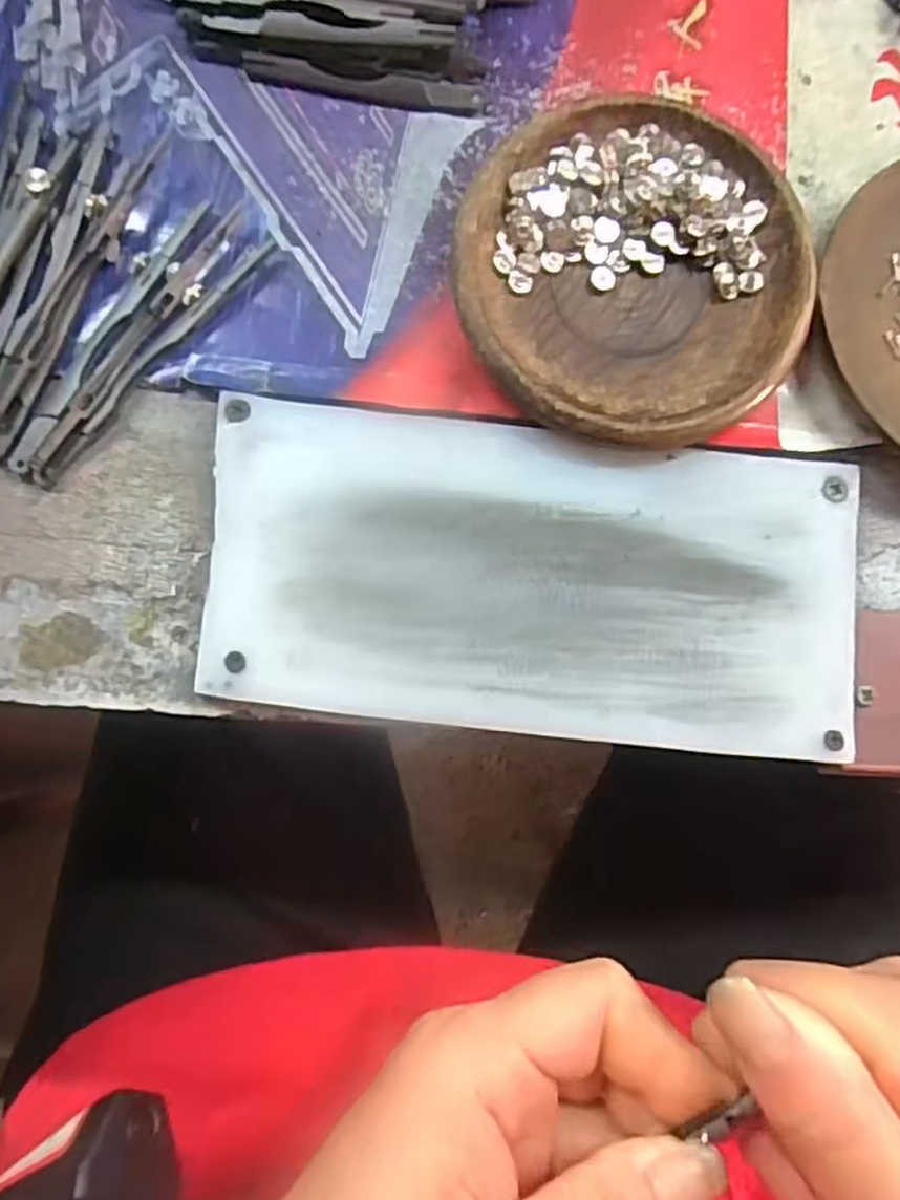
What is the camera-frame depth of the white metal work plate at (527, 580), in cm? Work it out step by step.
Opposite edges: (211, 547), (855, 612)
Actual size parallel to the image plane: about 19.8 cm
Apparent size = sqrt((855 - 211)^2 + (612 - 547)^2) = 647 px
Focal length: about 790 px
Distance = focal length * actual size / apparent size = 790 * 19.8 / 647 = 24.2 cm
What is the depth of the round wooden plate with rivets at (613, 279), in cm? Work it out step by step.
Opposite edges: (452, 272), (815, 272)
Actual size parallel to the image plane: about 11.6 cm
Apparent size = 815 - 452 = 363 px
Distance = focal length * actual size / apparent size = 790 * 11.6 / 363 = 25.2 cm
